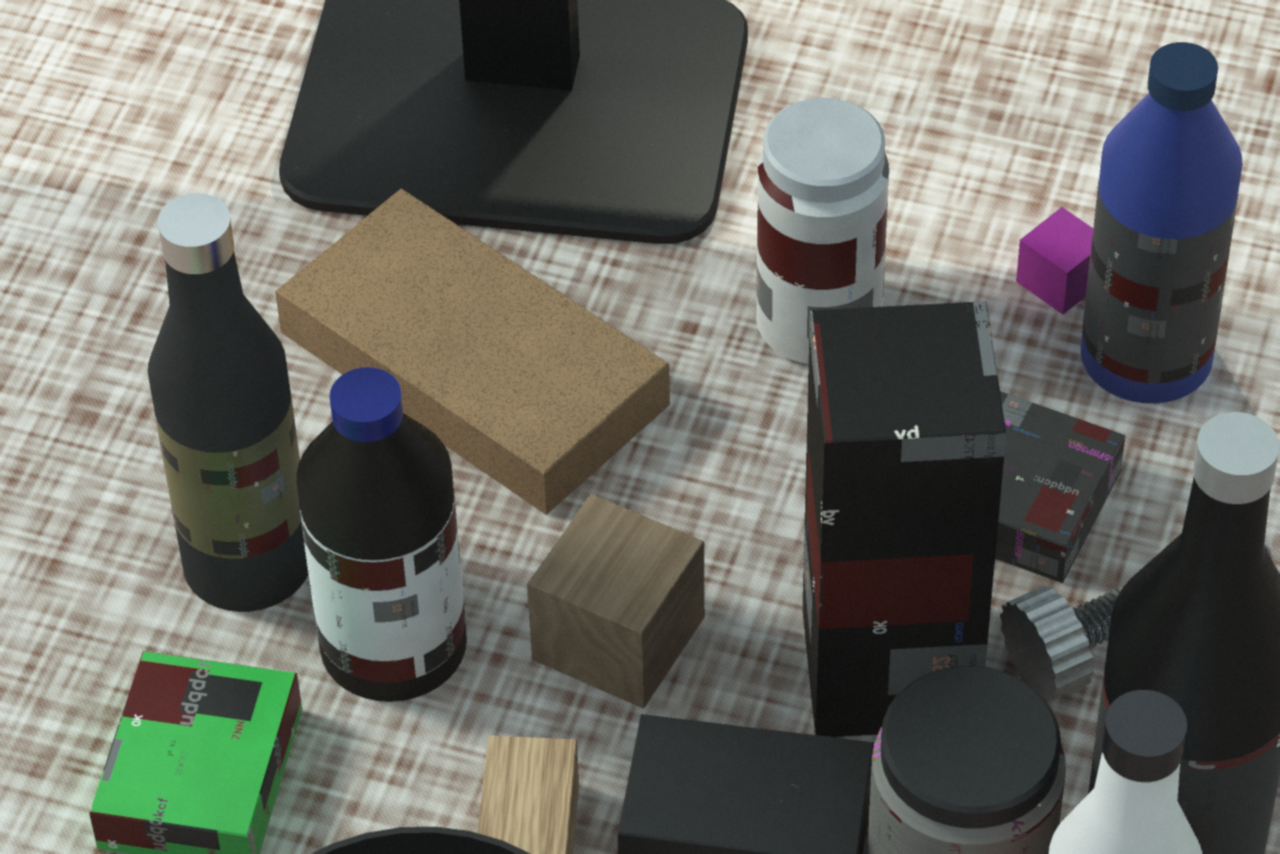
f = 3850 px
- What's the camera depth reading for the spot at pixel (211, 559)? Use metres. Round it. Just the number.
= 1.7
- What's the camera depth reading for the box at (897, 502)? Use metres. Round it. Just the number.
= 1.6
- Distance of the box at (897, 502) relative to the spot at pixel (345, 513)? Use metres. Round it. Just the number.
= 0.2
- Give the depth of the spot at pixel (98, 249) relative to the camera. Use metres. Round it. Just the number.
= 1.9
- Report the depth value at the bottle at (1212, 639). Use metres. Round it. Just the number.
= 1.5
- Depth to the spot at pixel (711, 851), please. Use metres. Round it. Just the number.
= 1.6
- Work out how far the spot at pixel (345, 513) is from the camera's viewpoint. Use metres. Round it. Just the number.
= 1.6
